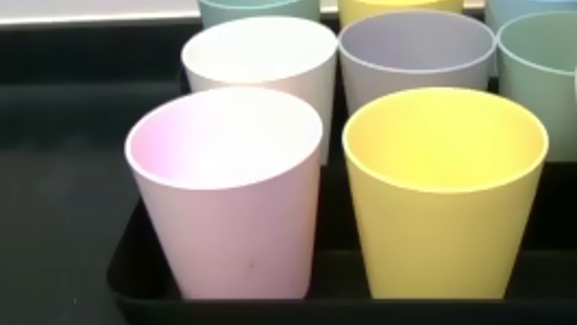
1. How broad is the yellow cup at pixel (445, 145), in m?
0.061
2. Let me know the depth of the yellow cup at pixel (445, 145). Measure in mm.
286
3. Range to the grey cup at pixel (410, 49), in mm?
358
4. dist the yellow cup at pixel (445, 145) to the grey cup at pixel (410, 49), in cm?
8.9
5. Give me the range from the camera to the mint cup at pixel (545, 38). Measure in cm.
34.2
